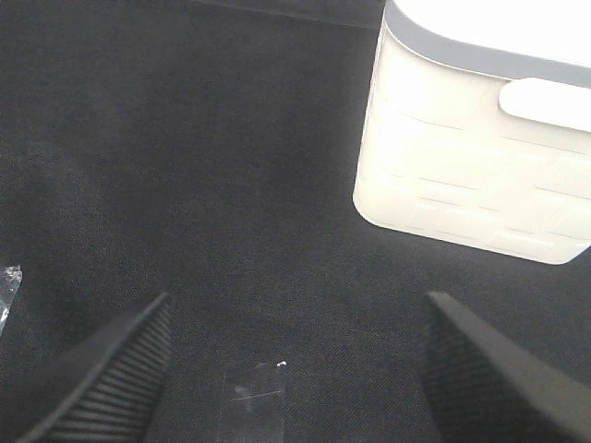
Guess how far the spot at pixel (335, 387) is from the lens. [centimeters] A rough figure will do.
Estimated at 35 cm.

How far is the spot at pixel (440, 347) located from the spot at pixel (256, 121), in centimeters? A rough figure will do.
Best guess: 44 cm.

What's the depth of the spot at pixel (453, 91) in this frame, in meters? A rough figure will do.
Approximately 0.30 m.

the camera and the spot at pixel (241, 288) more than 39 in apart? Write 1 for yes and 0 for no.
0

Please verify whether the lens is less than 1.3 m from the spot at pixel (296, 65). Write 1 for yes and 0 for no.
1

